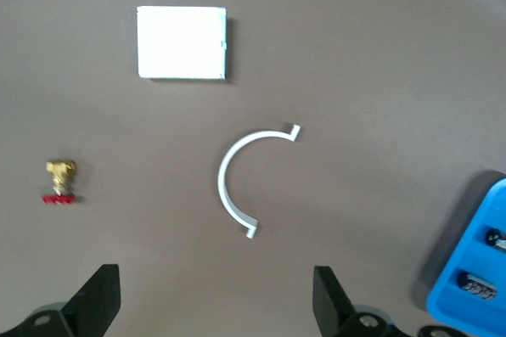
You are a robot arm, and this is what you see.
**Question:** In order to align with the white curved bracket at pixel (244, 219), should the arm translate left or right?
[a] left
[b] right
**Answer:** [b] right

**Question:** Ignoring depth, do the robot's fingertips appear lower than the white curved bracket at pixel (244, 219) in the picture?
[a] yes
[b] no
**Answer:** [a] yes

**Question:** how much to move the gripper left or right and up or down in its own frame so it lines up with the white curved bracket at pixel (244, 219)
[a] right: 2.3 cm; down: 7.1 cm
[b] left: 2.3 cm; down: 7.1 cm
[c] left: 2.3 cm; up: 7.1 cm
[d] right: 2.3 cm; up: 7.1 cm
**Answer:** [a] right: 2.3 cm; down: 7.1 cm

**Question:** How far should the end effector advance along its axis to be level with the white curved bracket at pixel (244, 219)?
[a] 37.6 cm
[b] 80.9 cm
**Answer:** [a] 37.6 cm

